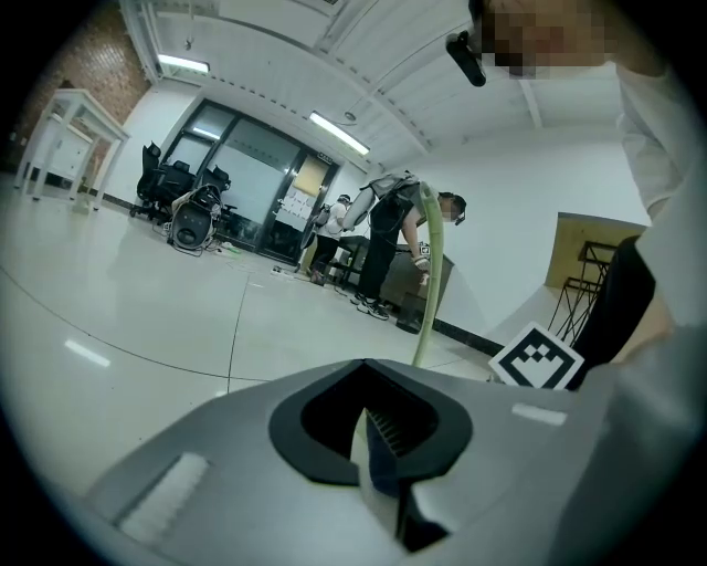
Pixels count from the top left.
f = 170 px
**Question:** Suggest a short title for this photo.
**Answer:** People at work in a bright room

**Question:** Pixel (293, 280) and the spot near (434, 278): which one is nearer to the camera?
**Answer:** spot near (434, 278)

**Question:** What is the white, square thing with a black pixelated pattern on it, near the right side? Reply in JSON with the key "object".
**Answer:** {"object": "fiducial marker"}

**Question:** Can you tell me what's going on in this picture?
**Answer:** A fisheye view over a grey gripper shows a white room with a shiny tiled floor, where people wearing backpacks and headgear stand by dark tables while another person is close to the camera on the right.

